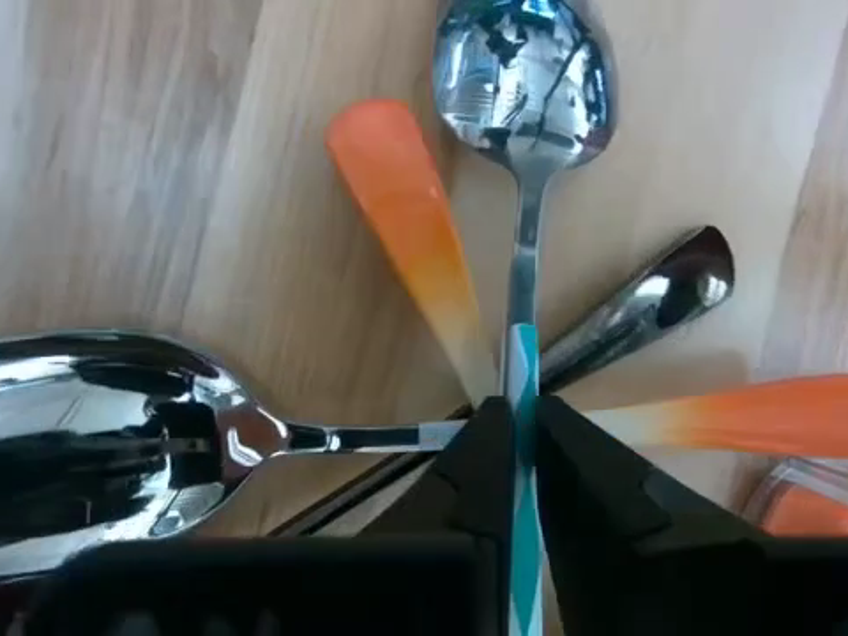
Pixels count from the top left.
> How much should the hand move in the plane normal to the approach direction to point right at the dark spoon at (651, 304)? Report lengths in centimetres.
2.4 to the right / 2.2 up
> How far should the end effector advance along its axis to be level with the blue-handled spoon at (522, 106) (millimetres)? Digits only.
8
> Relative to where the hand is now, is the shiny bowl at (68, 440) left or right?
left
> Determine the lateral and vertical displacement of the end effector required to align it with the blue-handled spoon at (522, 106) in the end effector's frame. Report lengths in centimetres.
0.1 to the left / 5.7 up
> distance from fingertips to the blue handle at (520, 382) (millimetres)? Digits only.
15
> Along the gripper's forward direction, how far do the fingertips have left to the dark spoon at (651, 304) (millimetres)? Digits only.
7
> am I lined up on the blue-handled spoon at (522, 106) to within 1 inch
no
